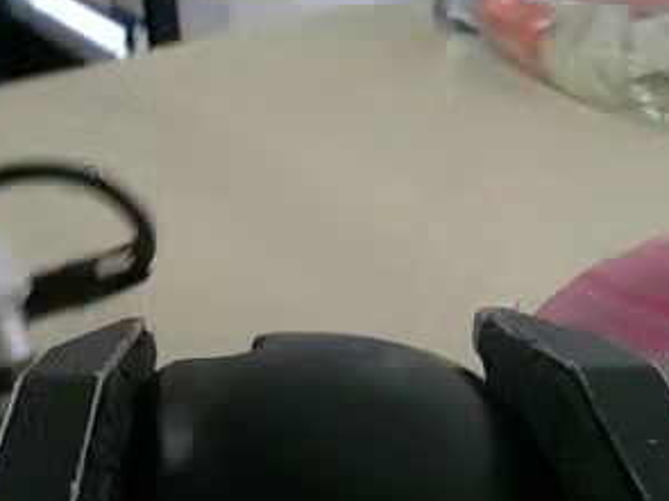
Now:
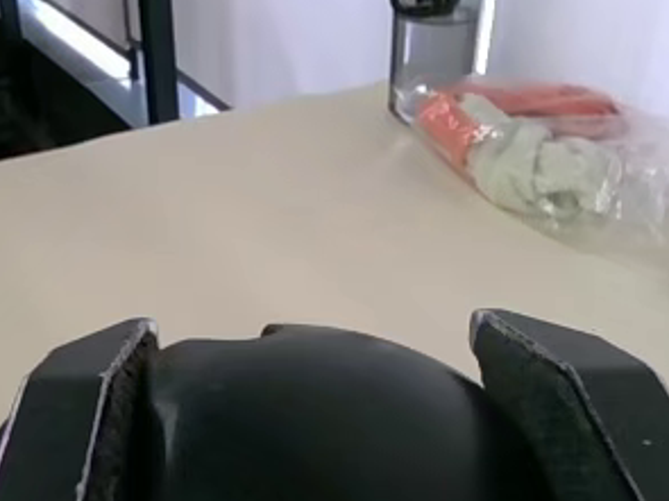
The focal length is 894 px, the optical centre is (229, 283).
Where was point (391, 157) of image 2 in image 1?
[443, 62]
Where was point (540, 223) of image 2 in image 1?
[633, 113]
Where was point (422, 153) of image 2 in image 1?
[480, 55]
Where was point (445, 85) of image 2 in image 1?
out of view
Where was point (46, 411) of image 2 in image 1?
on the gripper
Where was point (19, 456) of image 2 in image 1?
on the gripper
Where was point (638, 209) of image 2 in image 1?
out of view
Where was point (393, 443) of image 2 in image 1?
on the gripper
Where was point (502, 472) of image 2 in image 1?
on the gripper
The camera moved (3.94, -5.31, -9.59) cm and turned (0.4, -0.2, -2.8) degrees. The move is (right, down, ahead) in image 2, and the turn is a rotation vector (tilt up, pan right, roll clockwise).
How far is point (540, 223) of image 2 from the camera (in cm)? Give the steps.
In image 1: (633, 113)
Lens distortion: small
With the camera's turn undone = (633, 113) rotated by (-0.4, 0.2, 2.8) degrees = (644, 139)
Disparity in x = 644 - 540 = 104 px
Pixels from centre = 644 - 229 = 415 px
Depth = (focal length * move right - pixels from centre * move ahead) / disparity = (894 * 3.94 - 415 * (-9.59)) / 104 = (3522.36 - (-3979.85)) / 104 = 7502.21 / 104 = 72.1 cm
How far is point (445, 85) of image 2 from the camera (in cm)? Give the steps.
In image 1: out of view, so can't triangulate
Depth by eye: about 85.1 cm
